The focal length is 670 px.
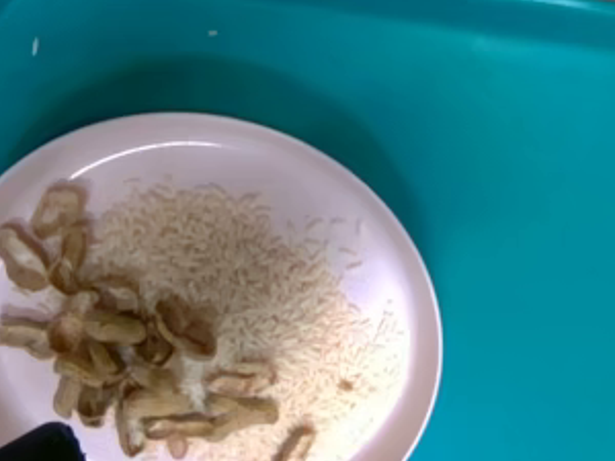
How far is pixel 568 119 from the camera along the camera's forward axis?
0.242m

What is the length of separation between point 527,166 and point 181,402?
0.161 m

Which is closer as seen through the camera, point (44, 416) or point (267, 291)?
point (267, 291)

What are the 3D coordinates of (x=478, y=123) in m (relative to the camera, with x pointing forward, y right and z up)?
(0.243, 0.064, 0.040)

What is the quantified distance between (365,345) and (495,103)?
107 millimetres

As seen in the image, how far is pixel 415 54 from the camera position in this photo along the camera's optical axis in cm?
23.6

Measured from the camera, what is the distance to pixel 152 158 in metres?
0.245

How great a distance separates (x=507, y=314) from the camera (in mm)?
269

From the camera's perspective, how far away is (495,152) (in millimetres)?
247

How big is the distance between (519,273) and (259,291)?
0.104 metres

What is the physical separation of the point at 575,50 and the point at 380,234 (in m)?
0.098

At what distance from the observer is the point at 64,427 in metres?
0.096

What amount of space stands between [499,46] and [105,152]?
0.145 meters

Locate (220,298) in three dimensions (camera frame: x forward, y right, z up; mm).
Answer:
(251, -32, -25)

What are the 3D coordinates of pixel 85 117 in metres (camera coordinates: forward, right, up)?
(0.247, -0.079, 0.041)

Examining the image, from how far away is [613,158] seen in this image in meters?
0.246

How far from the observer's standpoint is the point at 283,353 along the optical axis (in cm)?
25.9

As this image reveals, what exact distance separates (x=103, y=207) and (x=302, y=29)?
97 mm

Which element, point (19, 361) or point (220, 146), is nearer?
point (220, 146)

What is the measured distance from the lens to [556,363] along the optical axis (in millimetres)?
276

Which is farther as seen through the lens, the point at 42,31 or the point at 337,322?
the point at 337,322
